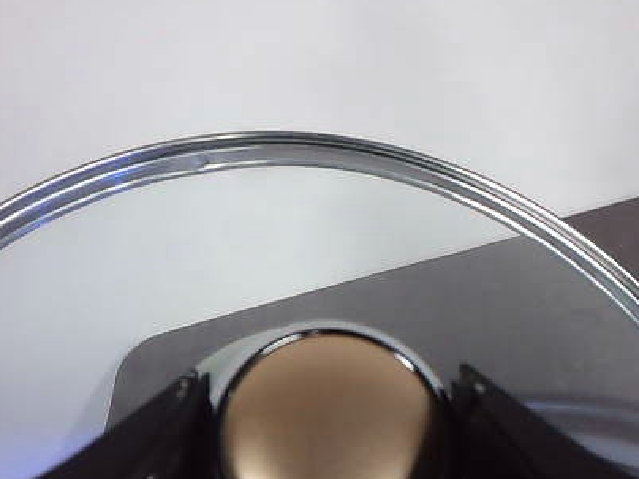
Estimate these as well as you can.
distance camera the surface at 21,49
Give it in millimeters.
732 mm.
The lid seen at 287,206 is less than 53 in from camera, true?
yep
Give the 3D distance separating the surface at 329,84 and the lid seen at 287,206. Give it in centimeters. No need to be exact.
Close to 14 cm.
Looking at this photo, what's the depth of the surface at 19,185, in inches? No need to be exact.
It's roughly 32 in from the lens.
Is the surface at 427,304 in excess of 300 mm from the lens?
yep
